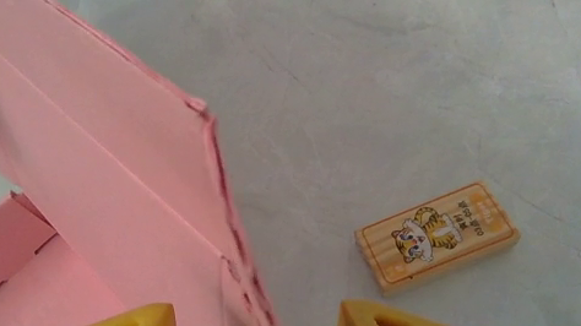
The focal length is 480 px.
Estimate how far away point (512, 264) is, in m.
0.20
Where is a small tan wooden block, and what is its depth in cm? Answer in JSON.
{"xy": [423, 242], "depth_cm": 19.9}
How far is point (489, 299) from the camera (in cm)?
19.6
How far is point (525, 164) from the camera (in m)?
0.22
